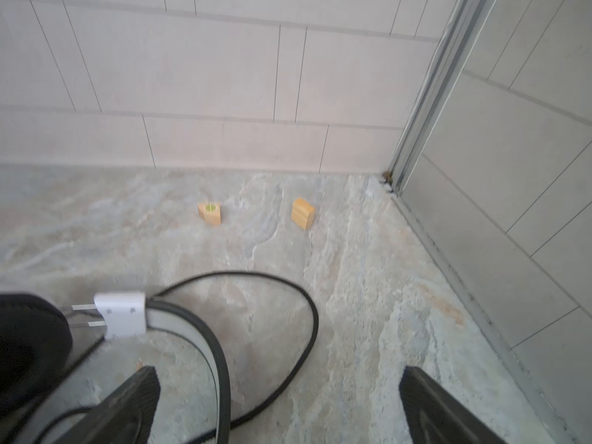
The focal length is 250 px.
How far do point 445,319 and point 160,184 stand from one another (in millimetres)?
422

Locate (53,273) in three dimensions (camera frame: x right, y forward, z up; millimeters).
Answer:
(-261, 246, -51)

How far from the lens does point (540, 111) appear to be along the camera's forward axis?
0.306m

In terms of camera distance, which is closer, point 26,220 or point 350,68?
point 26,220

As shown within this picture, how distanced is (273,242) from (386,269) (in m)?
0.147

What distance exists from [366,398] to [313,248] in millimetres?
165

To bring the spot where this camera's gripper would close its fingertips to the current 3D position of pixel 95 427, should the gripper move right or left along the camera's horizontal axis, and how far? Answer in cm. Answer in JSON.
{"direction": "left", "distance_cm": 4.5}

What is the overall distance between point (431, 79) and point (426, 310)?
34.3 centimetres

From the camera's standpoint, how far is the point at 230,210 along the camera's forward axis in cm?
35.9

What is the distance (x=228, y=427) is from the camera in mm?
148

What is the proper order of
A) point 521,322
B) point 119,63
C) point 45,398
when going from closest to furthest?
point 45,398
point 521,322
point 119,63

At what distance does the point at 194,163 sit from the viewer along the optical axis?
1.488 feet

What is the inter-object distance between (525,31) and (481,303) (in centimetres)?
31.0

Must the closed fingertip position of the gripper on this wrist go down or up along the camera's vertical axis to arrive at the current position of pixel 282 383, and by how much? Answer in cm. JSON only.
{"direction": "down", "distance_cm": 7.3}

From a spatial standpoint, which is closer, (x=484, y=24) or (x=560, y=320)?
(x=560, y=320)

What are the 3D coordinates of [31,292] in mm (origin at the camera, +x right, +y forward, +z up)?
(-268, 228, -65)

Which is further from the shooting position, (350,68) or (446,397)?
(350,68)

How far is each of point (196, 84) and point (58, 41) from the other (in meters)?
0.176

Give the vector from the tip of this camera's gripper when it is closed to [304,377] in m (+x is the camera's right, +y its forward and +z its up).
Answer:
(0.016, 0.122, -0.071)

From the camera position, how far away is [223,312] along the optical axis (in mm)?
244

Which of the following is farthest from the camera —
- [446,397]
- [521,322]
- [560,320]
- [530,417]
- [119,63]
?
[119,63]

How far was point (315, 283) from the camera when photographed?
0.287 meters

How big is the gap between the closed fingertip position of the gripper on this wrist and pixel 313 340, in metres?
0.153

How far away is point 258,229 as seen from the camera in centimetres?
33.8

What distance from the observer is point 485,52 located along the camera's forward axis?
14.54 inches

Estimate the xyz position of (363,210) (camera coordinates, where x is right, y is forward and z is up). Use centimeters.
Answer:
(10.5, 40.5, 1.5)

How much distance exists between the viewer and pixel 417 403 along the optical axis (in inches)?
3.18
